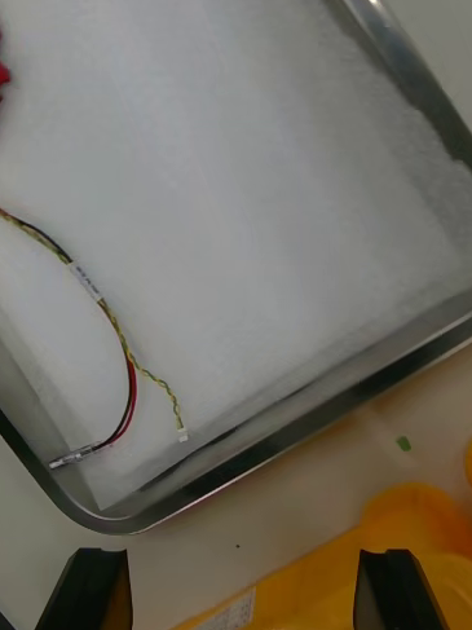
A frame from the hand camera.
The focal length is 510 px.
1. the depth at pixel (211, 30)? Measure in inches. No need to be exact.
9 in.
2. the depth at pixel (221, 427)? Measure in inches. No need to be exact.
10 in.
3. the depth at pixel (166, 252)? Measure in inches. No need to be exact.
10 in.
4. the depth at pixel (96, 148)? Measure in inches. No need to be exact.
10 in.
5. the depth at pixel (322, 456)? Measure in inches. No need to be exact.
10 in.
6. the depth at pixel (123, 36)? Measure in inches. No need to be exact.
9 in.
